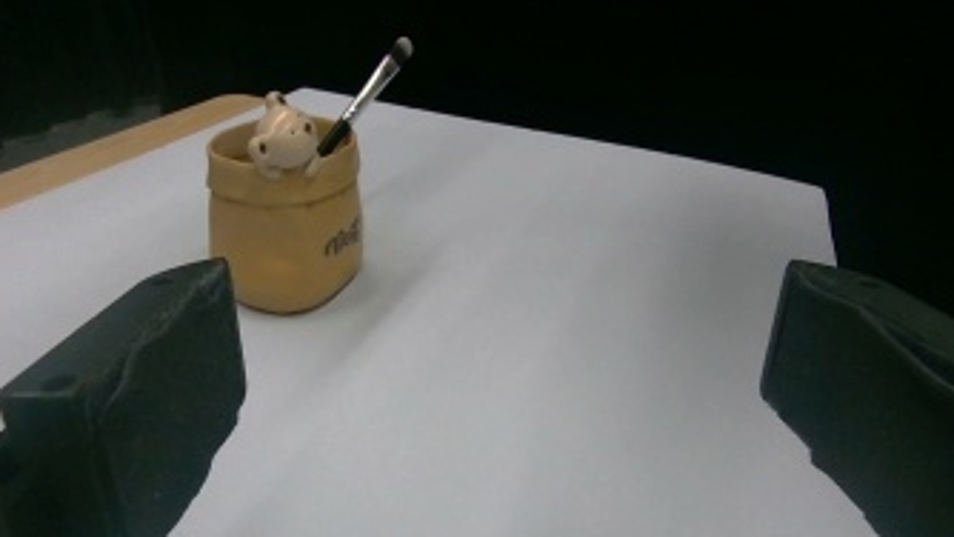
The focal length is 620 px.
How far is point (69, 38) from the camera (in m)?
2.081
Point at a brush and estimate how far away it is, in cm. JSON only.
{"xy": [341, 127], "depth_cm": 32.3}
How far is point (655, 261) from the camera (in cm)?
39.5
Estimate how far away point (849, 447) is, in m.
0.081
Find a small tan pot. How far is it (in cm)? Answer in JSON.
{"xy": [284, 221], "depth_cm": 29.2}
